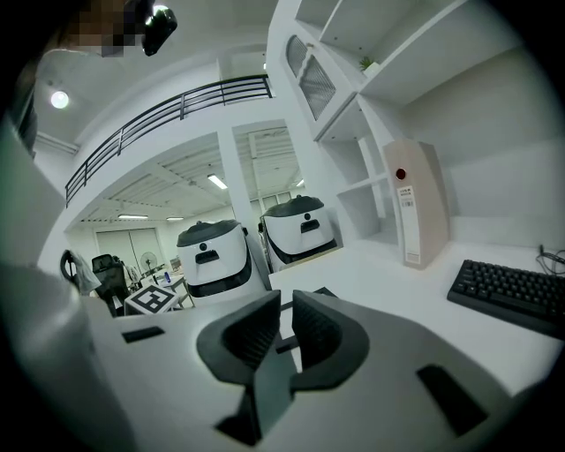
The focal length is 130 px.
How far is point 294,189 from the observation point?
178.11 inches

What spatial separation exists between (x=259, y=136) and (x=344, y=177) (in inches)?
94.52

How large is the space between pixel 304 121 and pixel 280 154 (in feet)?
6.769

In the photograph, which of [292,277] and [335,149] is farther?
[335,149]

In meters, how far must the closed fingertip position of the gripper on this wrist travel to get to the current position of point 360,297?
0.242

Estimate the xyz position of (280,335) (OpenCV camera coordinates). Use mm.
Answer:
(-9, 191, 197)

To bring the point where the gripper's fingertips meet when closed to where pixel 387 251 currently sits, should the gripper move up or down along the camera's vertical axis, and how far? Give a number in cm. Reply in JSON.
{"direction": "down", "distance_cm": 3.2}

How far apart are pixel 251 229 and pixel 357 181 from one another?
53.36 inches

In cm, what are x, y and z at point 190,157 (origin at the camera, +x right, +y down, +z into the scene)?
(-190.2, -137.4, 215.6)

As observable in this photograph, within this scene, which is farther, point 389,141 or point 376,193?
point 376,193

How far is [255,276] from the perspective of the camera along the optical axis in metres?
1.022

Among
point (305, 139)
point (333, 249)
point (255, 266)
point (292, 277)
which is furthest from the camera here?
point (305, 139)

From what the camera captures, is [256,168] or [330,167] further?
[256,168]

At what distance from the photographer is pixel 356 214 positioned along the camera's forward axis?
1.832 feet

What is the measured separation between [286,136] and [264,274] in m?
2.627

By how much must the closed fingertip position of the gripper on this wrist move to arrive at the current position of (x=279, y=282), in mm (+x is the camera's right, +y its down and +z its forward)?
(-14, 135, 316)

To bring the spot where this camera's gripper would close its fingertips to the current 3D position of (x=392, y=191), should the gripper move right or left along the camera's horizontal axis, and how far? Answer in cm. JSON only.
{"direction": "right", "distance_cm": 28.0}

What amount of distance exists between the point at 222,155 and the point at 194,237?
1258 millimetres

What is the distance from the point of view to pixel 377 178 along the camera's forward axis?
0.320 m

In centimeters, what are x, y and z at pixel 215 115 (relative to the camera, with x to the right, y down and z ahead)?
(-101.7, -162.3, 147.9)

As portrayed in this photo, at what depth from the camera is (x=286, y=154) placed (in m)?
3.141

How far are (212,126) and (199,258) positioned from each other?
5.962 feet

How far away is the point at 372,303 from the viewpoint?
0.218 m

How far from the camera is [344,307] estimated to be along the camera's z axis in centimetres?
7.3

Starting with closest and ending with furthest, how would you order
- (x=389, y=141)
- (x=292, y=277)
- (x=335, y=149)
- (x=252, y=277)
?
(x=389, y=141) → (x=292, y=277) → (x=335, y=149) → (x=252, y=277)

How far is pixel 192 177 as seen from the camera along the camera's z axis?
2.888 meters

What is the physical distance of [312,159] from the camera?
1300 mm
